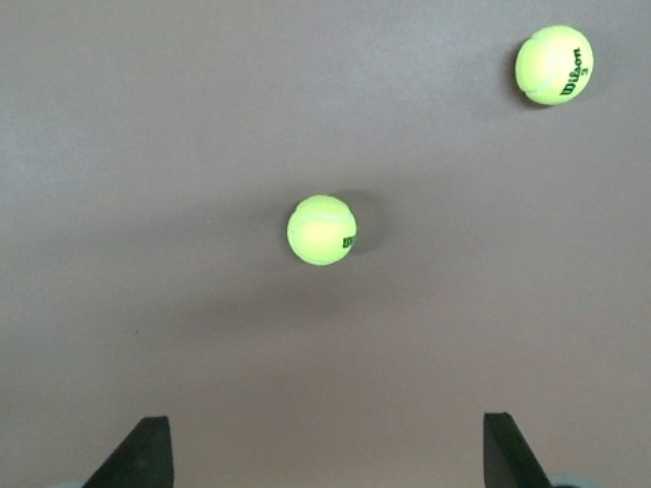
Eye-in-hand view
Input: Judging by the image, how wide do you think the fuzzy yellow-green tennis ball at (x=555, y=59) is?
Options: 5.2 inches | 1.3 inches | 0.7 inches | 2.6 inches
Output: 2.6 inches
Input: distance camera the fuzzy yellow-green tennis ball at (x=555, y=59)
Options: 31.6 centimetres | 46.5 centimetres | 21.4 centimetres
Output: 46.5 centimetres
